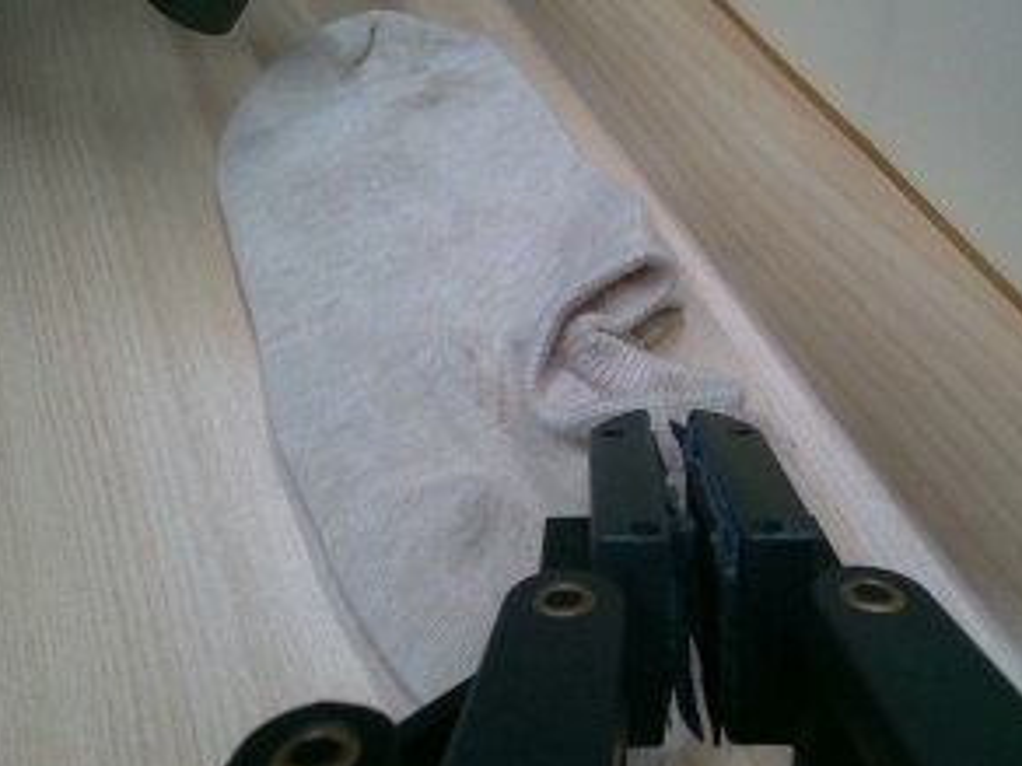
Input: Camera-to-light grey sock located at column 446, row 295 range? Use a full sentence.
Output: The light grey sock located at column 446, row 295 sits about 0.16 m away.
